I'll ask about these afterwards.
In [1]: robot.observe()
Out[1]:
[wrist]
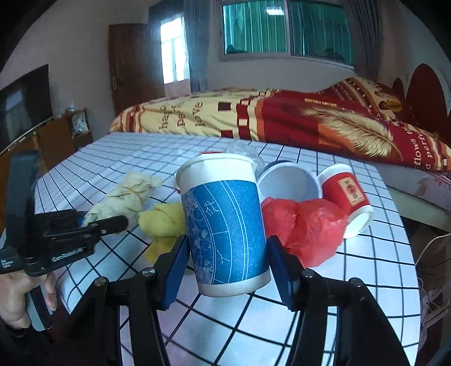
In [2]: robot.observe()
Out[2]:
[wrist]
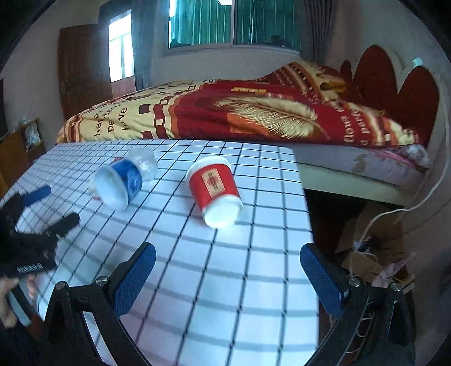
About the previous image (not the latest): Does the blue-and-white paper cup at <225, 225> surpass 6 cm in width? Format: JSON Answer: {"result": false}
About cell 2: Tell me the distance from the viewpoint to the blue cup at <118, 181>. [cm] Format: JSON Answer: {"result_cm": 22}
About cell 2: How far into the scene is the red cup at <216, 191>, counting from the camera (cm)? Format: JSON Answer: {"result_cm": 21}
